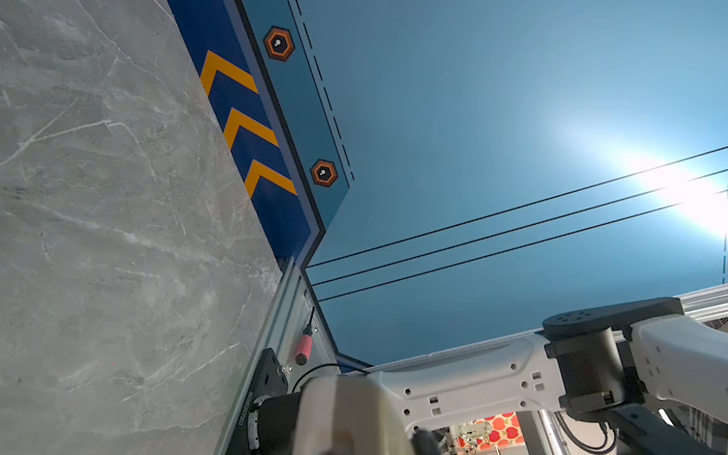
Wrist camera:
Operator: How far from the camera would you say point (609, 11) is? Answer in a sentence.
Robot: It's about 57.8cm away.
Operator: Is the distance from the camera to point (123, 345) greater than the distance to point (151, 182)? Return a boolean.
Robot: false
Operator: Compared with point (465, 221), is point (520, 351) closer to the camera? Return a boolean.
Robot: true
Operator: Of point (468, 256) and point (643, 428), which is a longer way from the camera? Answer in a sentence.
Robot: Point (468, 256), it's more distant.
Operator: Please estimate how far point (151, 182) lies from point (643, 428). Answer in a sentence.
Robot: My estimate is 42.0cm.
